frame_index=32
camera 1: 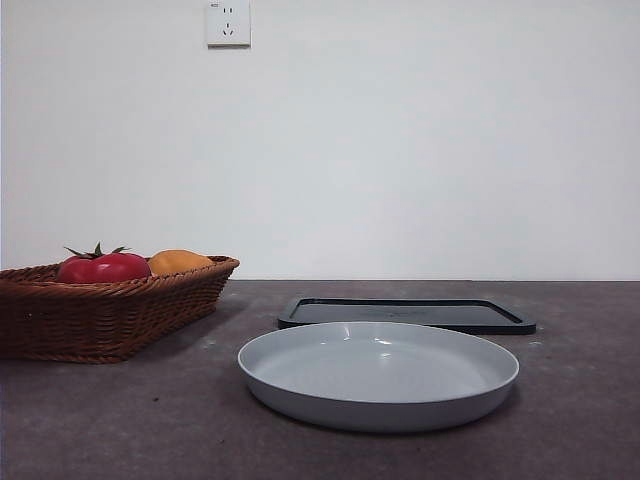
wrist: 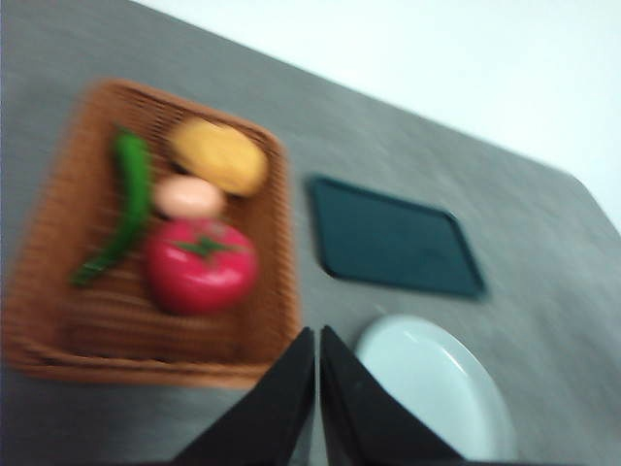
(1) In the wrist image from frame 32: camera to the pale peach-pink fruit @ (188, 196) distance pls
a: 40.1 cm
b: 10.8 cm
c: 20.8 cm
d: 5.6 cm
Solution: a
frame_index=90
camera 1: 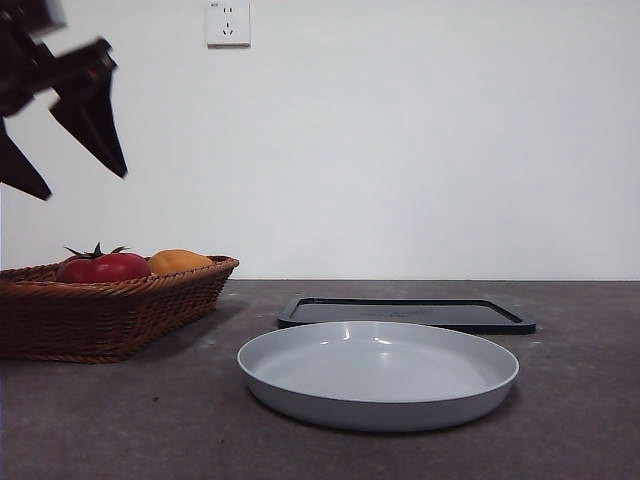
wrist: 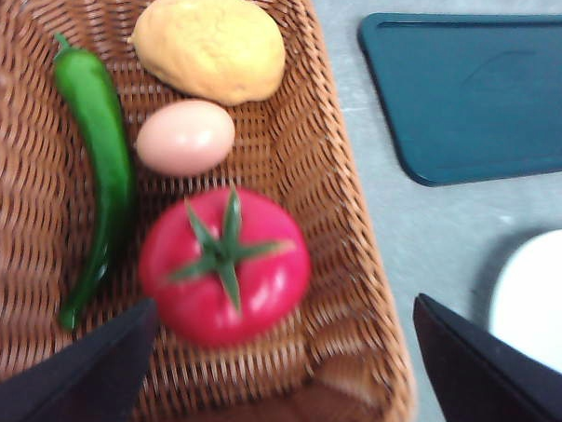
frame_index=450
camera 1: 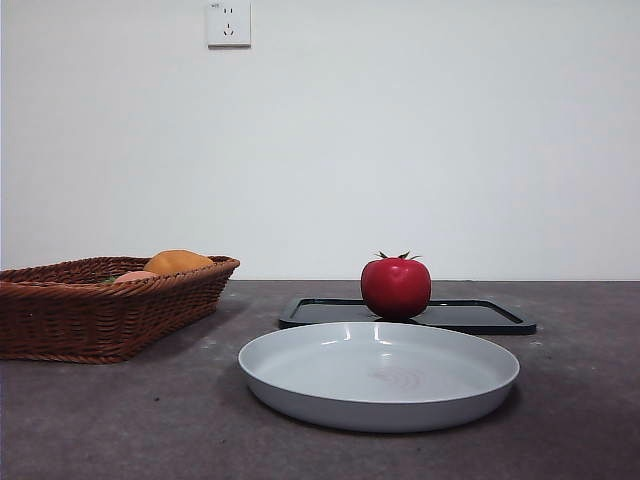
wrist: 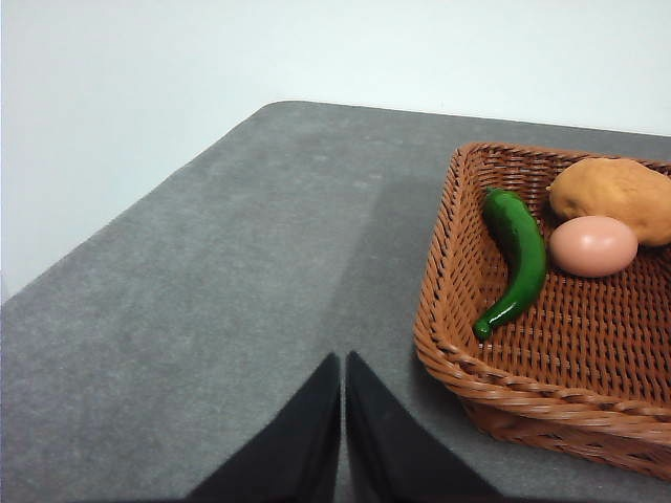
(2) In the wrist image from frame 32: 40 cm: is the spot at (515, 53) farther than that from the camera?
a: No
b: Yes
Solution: b
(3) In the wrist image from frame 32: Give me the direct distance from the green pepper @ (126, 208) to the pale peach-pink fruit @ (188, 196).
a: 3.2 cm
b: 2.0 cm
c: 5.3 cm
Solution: c
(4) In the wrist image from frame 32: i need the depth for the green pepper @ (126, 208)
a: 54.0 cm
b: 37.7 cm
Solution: b
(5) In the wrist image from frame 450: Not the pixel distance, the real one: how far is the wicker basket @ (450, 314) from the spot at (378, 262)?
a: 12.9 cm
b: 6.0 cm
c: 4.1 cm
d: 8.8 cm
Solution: a
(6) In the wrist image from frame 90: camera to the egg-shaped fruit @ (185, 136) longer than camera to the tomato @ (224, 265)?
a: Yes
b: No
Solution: a
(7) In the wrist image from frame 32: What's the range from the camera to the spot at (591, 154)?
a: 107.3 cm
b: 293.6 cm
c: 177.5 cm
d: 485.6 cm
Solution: a
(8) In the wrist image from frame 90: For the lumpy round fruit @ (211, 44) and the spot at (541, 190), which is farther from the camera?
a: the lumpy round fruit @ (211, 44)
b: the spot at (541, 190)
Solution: b
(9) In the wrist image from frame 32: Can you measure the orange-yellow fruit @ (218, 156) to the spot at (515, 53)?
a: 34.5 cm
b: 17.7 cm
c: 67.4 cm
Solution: c
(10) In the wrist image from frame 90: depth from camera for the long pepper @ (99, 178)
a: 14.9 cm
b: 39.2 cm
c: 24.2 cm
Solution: c
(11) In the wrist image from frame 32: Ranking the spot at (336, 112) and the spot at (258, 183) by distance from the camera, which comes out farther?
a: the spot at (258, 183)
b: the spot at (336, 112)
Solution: b
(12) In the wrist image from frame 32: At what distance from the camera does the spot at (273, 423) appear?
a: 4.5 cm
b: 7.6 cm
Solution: b
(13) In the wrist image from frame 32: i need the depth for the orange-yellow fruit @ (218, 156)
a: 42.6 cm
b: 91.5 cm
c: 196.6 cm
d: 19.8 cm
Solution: a
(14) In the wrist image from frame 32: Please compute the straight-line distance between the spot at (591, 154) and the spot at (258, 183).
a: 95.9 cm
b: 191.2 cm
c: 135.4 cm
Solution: a
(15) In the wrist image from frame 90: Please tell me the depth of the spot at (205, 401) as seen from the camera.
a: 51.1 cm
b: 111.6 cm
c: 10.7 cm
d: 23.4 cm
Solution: d
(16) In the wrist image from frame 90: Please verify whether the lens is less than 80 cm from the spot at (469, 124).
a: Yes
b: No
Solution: a
